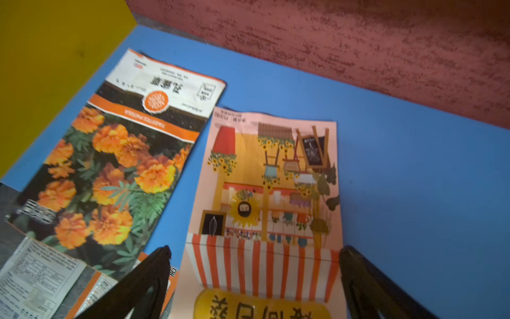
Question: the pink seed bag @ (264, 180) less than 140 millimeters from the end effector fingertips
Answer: Yep

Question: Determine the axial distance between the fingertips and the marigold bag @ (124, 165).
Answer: Measured along the approach axis, the fingertips are short of the marigold bag @ (124, 165) by 6.7 centimeters.

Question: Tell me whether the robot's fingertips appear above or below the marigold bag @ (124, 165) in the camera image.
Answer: The robot's fingertips appear below the marigold bag @ (124, 165) in the camera image.

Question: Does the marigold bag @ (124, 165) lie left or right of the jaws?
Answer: In the photo, the marigold bag @ (124, 165) is found to the left of the gripper.

